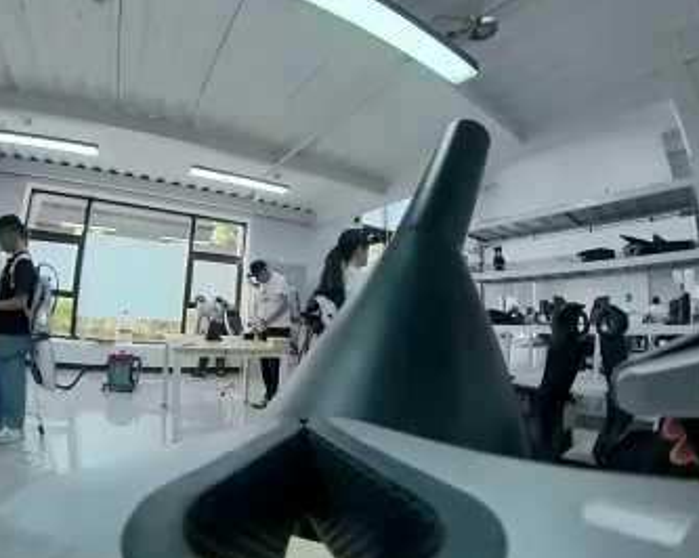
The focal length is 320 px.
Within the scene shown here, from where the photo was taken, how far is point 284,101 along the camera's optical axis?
86.70 inches

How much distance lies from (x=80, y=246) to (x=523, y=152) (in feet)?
16.43

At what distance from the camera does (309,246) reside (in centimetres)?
480.0

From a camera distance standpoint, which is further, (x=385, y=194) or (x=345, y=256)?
(x=385, y=194)

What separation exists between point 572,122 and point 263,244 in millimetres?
3812

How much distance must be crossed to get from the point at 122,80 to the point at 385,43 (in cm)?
189.0

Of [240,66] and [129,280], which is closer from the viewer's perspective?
[240,66]

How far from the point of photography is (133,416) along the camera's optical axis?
211.9cm

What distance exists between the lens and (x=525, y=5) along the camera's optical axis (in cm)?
128.6

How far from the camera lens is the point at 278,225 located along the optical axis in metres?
4.50

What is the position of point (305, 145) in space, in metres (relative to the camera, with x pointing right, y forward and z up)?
(-0.371, 2.678, 1.201)

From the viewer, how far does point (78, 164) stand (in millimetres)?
2868

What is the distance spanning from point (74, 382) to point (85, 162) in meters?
2.61

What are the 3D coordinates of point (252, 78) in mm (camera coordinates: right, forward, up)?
(-641, 1910, 1423)

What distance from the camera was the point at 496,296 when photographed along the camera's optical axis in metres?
6.66

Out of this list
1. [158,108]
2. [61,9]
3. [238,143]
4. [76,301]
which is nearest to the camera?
[61,9]

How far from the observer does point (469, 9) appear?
4.461ft
